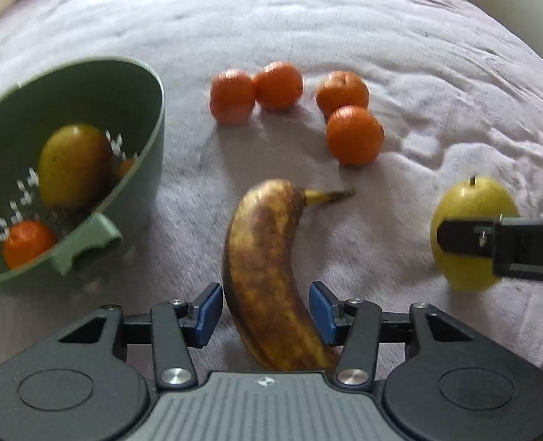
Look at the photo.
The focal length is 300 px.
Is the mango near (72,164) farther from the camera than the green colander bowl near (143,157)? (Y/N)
Y.

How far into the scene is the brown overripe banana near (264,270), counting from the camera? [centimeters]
Somewhere near 13.3 cm.

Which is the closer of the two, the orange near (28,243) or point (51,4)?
The orange near (28,243) is nearer the lens.

